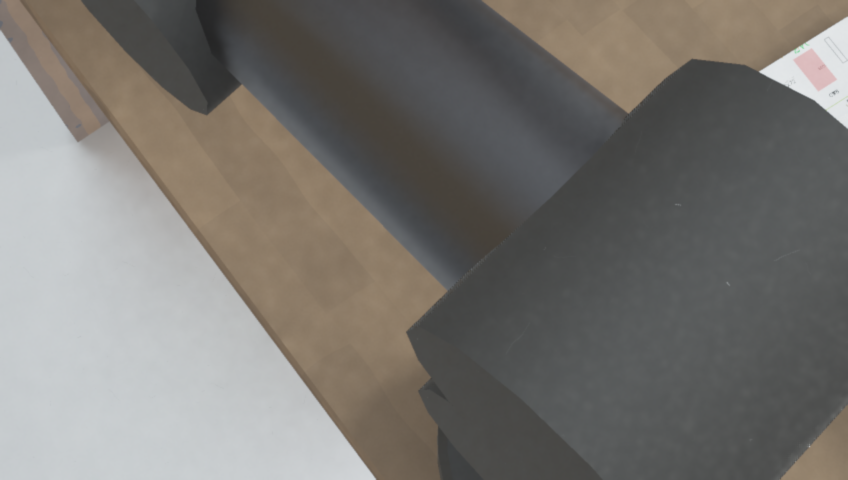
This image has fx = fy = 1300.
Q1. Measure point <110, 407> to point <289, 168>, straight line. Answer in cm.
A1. 69.1

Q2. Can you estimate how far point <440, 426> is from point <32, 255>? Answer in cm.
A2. 92.7

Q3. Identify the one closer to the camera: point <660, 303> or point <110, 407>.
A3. point <660, 303>

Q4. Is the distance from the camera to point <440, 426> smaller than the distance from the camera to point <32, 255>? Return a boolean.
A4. True

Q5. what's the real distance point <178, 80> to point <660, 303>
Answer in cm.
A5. 25.9

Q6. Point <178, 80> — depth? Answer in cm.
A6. 51.4

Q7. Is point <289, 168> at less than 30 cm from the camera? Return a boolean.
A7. False

